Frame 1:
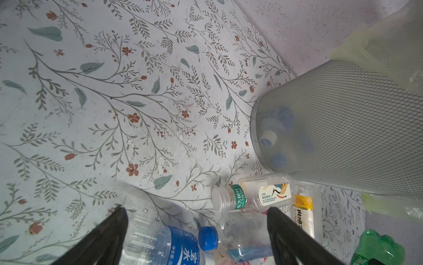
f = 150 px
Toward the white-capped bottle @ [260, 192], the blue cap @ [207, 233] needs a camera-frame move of 0.10 m right, 0.05 m up and 0.03 m forward.
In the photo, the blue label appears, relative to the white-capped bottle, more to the left.
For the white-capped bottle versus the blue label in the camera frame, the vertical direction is up.
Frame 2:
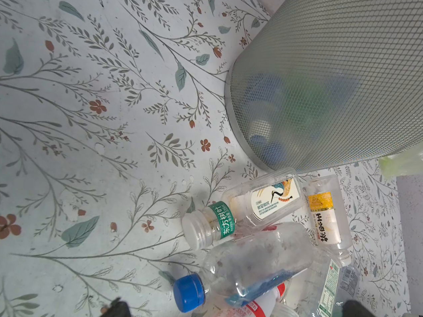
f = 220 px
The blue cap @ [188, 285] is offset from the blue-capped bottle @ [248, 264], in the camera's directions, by 0.06 m left, 0.01 m down and 0.02 m back.
